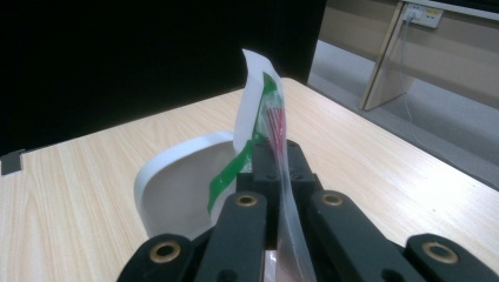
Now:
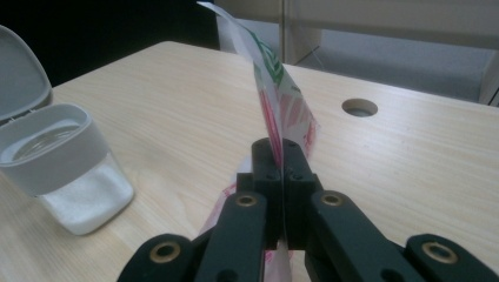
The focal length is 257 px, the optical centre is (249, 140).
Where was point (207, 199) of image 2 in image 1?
out of view
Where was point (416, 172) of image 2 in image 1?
out of view
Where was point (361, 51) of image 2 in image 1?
[456, 112]
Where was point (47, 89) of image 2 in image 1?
hidden
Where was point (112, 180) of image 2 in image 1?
out of view
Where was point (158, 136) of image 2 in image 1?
hidden
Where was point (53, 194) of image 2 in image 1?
out of view
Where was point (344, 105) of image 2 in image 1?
out of view
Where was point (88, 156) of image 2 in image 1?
out of view
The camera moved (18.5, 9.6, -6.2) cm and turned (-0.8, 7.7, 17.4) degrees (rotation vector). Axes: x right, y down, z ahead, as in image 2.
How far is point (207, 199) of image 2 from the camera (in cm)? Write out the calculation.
Match in image 1: out of view, so can't triangulate
Estimated depth ≈ 27.0 cm
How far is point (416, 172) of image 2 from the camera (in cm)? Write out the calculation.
Match in image 1: out of view, so can't triangulate
Estimated depth ≈ 26.8 cm
